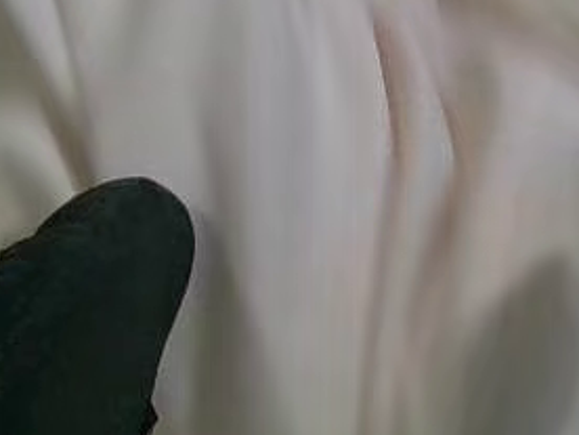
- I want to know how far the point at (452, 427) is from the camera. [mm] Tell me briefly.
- Seen from the camera, the point at (452, 427) lies at a depth of 125 mm.
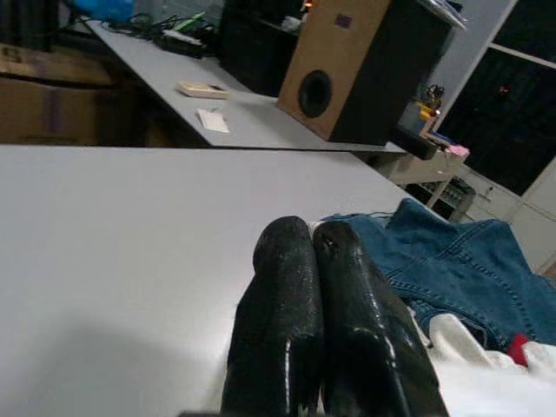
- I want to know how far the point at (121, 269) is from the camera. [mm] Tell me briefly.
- Seen from the camera, the point at (121, 269) lies at a depth of 318 mm.
